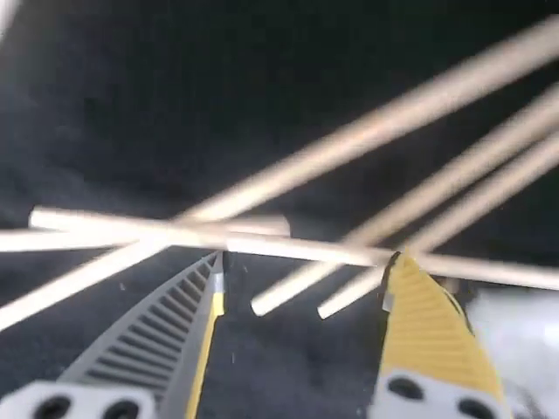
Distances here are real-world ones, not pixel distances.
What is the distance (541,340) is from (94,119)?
0.17 metres

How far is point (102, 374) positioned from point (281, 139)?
0.08 meters

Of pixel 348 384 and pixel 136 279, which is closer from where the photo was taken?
pixel 136 279

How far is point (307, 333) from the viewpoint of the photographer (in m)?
0.16

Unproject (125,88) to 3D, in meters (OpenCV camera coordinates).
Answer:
(-0.041, -0.033, 0.112)

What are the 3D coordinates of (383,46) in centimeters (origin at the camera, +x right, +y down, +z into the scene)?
(3.2, -4.4, 11.2)

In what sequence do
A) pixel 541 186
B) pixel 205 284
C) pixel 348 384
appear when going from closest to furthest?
pixel 205 284, pixel 541 186, pixel 348 384

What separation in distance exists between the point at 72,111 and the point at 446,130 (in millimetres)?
111

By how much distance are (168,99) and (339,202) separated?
62 mm

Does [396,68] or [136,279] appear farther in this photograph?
[136,279]

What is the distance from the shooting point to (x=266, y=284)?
0.477 feet

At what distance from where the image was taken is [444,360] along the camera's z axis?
8.3cm

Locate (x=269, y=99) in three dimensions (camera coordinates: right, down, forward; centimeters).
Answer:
(0.0, -3.1, 11.6)

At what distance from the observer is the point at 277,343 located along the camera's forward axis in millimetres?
159

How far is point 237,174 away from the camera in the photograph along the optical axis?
126 millimetres

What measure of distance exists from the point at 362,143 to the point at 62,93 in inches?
3.48

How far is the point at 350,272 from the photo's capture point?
0.478 feet

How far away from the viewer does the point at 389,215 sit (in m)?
0.14

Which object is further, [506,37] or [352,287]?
[352,287]

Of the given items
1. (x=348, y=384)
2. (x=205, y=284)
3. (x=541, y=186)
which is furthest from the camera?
(x=348, y=384)

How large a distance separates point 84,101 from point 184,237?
0.05 metres

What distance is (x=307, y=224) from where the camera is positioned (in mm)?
135

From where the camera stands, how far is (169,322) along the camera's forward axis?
0.10m
